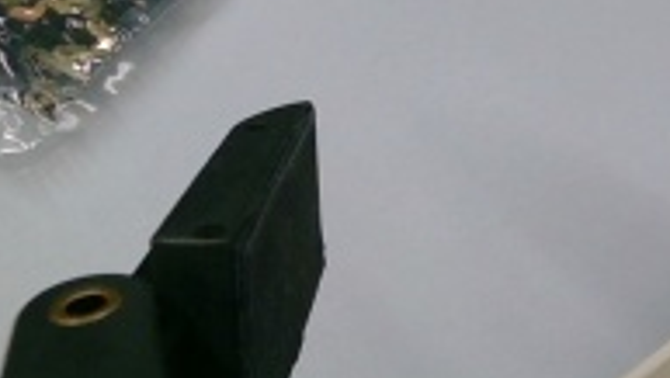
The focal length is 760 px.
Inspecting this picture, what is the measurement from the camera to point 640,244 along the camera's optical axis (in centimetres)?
27.1

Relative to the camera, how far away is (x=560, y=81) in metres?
0.333

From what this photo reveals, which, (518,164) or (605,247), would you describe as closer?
(605,247)

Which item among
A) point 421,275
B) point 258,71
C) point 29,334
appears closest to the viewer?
point 29,334

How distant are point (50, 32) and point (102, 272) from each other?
11.5 cm

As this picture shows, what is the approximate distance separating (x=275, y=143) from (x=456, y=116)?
0.238 meters

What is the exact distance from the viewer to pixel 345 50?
0.346m

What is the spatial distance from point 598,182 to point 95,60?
209mm

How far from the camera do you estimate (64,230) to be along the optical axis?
278 millimetres

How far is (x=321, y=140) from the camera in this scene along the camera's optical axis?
0.308 meters

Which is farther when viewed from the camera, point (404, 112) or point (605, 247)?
point (404, 112)

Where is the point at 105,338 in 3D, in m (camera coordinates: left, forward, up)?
(0.018, 0.066, -0.012)

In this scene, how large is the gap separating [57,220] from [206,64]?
9.6cm

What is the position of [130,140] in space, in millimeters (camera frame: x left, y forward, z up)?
(78, 307, 20)

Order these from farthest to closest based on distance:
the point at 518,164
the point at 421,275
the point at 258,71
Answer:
the point at 258,71, the point at 518,164, the point at 421,275

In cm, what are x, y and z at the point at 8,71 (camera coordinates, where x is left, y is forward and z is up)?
(12.6, 31.3, 4.7)

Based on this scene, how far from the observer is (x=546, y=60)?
0.343 meters

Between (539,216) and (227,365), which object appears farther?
(539,216)

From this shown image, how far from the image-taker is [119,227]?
0.279 meters

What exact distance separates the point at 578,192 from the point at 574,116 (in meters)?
0.045

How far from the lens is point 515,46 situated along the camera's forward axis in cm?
34.9

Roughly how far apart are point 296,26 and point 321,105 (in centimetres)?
5.7

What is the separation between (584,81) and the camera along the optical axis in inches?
13.12
